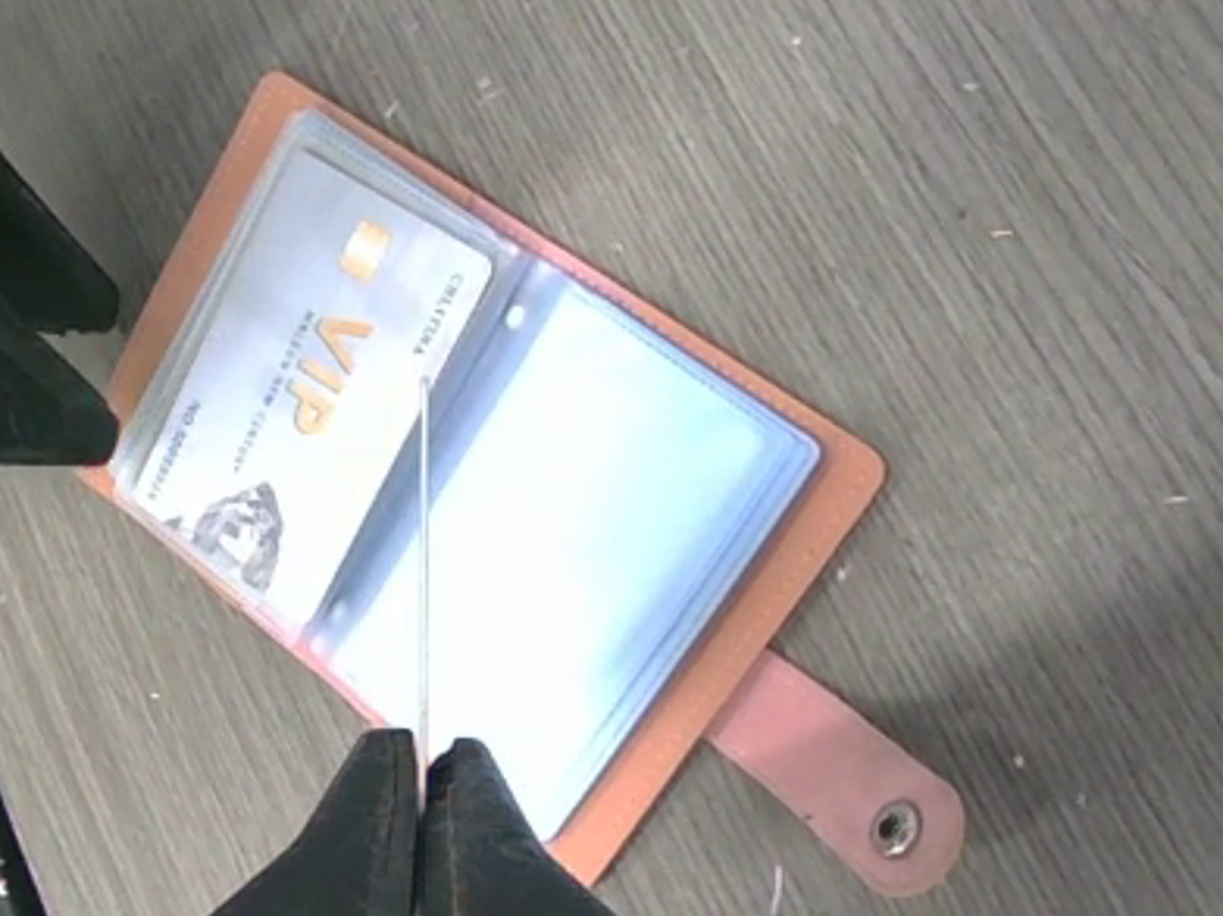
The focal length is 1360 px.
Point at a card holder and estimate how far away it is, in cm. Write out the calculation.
Pixel: (436, 304)
Endpoints: (154, 292), (962, 816)
Apparent span = sqrt((962 - 154)^2 + (816 - 292)^2) = 963 px
Physical span ≈ 20.2 cm
Depth = focal length * physical span / apparent span = 1360 * 20.2 / 963 = 28.5 cm
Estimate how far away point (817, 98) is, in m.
0.248
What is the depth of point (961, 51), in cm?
23.6
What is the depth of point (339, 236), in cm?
27.8
